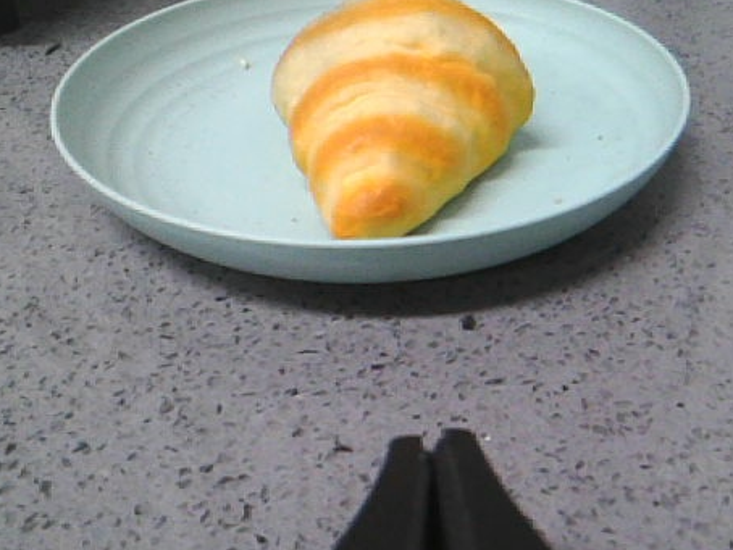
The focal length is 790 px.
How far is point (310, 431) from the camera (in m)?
0.177
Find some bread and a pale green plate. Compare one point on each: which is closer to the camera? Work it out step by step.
Bread: pixel (402, 100), depth ~ 22.7 cm
Pale green plate: pixel (160, 134), depth ~ 27.8 cm
Comparison: 22.7 < 27.8
Closer to the camera: bread
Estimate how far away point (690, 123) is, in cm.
29.6
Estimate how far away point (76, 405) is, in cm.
18.3
